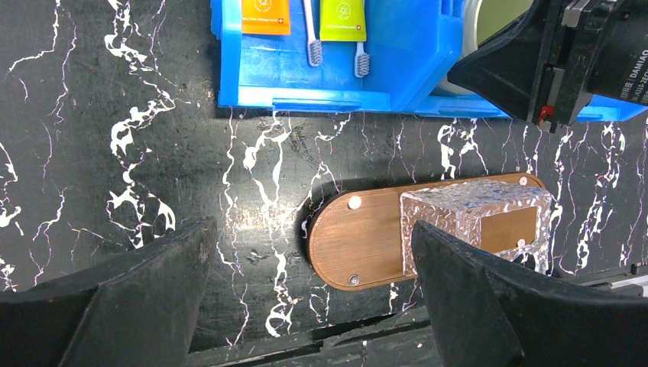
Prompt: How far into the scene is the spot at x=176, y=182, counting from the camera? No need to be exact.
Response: Around 11 in.

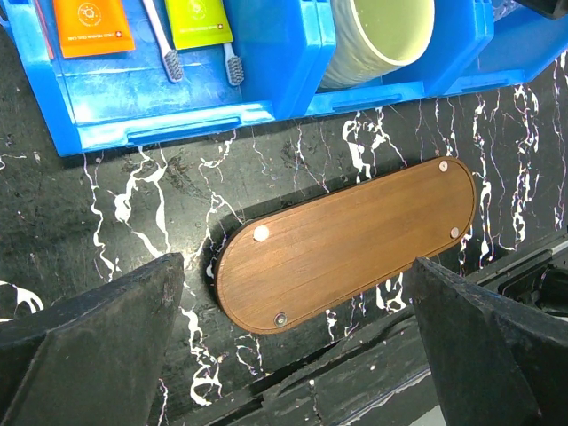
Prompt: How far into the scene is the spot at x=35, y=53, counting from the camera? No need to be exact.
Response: Around 7 in.

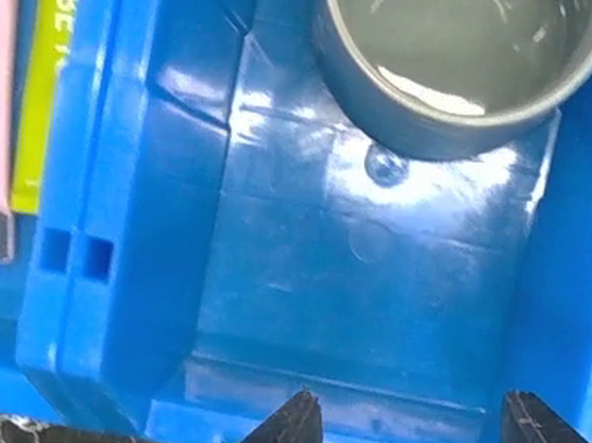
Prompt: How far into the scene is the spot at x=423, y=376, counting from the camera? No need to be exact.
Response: Around 12 in.

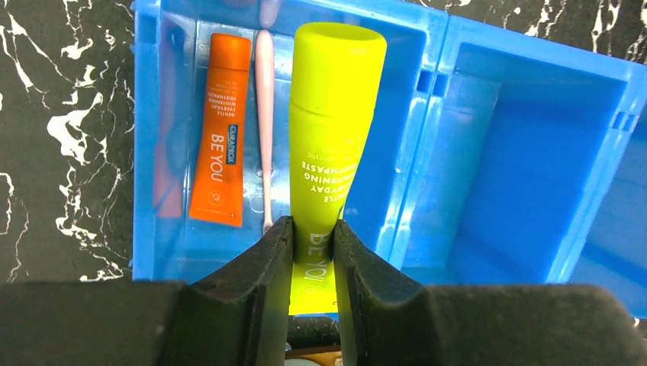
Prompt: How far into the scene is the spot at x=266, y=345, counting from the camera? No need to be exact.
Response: Around 3 in.

